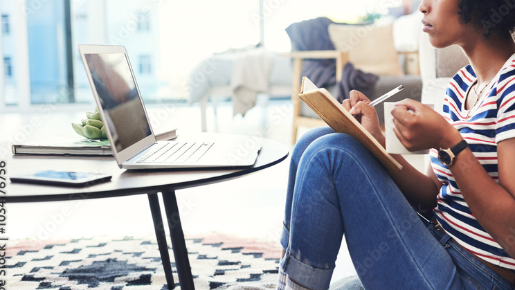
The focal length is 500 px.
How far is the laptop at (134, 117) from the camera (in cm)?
96.2
